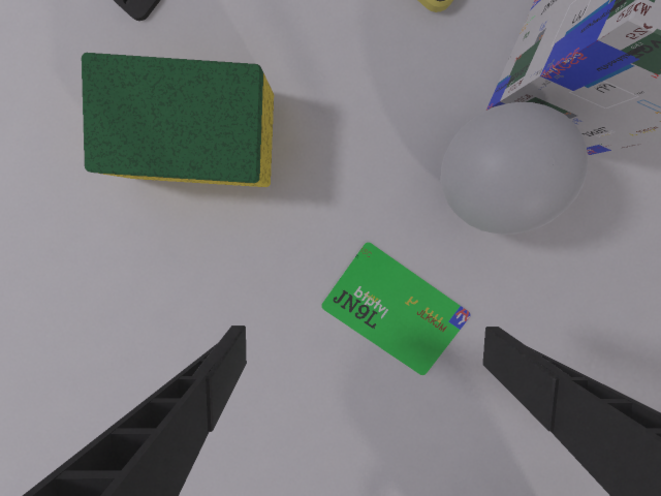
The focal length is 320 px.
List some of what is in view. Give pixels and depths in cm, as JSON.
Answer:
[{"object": "box", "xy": [591, 68], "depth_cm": 13.0}, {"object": "card", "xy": [395, 309], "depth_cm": 21.2}, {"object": "sponge", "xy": [177, 120], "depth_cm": 16.1}]

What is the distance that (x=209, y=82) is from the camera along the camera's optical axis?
0.16 m

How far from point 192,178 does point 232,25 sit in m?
0.10

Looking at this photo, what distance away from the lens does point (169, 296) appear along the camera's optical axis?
211 millimetres

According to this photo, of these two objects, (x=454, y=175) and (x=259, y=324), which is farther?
(x=259, y=324)

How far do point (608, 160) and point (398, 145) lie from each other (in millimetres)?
134

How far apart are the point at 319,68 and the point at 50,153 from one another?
17.6 cm

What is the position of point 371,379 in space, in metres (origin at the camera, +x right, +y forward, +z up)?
(0.028, 0.218, -0.090)

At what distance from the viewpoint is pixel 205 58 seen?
0.634ft

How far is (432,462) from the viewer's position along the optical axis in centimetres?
22.6

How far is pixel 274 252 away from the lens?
8.17 inches

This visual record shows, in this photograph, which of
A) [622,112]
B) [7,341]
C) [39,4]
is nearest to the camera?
[622,112]

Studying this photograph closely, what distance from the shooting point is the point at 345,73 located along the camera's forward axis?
0.639 feet

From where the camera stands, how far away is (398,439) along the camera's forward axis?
8.81 inches

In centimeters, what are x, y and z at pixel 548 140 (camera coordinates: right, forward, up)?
(9.3, 13.6, 4.6)

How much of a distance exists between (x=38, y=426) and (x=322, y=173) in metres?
0.26

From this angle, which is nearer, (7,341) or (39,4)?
(39,4)

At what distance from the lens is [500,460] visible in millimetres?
226
